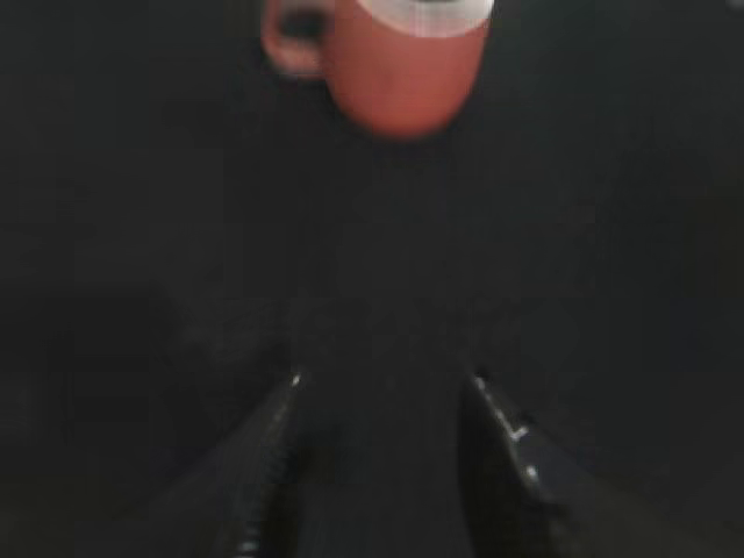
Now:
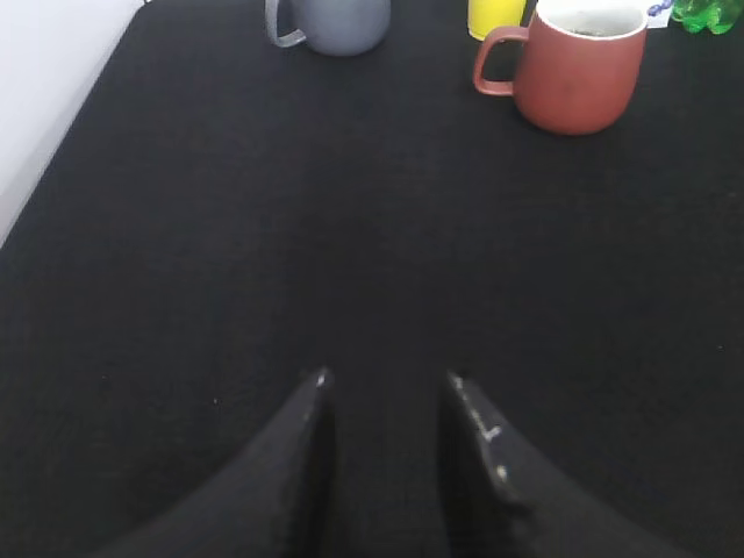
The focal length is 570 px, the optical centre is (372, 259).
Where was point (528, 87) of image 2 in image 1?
[338, 77]
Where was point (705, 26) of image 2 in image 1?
out of view
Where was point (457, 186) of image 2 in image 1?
[241, 228]
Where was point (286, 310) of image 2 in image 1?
out of view
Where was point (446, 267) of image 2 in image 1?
[216, 372]
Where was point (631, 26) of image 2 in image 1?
[473, 1]
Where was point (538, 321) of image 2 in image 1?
[332, 451]
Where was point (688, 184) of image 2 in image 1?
[525, 219]
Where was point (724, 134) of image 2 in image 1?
[571, 142]
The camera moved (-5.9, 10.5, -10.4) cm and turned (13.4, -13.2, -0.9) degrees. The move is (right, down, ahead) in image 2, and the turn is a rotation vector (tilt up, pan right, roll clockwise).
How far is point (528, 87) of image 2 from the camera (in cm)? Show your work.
Same point in image 1: (338, 77)
Lens distortion: small
With the camera's turn undone = (338, 77) rotated by (-13.4, 13.2, 0.9) degrees = (471, 216)
Shift in y = 216 - 87 = 129 px
Pixels from centre = 216 - 259 = -43 px
Depth = (focal length * move down - pixels from centre * move ahead) / shift = (570 * 10.5 - (-43) * (-10.4)) / 129 = (5985 - 447.2) / 129 = 5537.8 / 129 = 42.9 cm
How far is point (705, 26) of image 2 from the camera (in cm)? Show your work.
Same point in image 1: out of view, so can't triangulate
Depth by eye ~ 53.8 cm
